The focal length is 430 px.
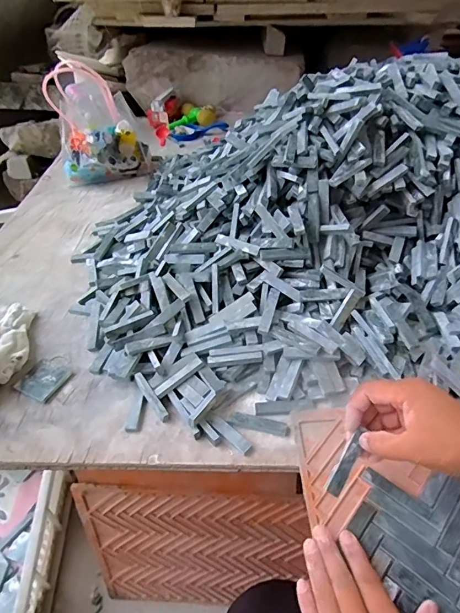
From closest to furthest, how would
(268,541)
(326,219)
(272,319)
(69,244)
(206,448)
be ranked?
(206,448), (272,319), (326,219), (268,541), (69,244)

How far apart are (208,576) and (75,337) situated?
0.44 meters

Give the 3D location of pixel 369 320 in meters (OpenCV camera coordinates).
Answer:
(0.164, 0.017, 0.506)

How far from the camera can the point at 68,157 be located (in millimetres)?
807

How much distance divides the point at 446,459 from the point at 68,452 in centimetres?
34.7

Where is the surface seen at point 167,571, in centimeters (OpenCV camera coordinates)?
(-9.8, 41.9, 68.0)

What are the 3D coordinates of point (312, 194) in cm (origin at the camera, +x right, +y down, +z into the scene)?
(10.5, -14.2, 54.6)

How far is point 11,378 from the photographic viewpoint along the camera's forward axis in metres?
0.50

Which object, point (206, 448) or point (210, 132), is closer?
point (206, 448)

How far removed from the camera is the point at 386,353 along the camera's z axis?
1.553ft

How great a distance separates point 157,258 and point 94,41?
0.70 metres

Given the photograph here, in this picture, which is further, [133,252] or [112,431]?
[133,252]

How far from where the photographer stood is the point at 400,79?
583 millimetres

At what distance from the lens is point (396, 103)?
0.56 meters

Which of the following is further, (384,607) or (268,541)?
(268,541)

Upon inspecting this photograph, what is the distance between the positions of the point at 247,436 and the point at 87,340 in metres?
0.24

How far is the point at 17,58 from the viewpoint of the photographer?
1.17 metres

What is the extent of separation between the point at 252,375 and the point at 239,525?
10.24 inches

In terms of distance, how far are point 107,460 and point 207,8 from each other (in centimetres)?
91.5

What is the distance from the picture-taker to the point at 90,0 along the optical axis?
89.4cm

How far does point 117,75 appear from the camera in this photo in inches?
40.59

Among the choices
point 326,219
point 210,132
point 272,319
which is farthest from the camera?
point 210,132

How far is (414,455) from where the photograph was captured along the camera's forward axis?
1.056 feet
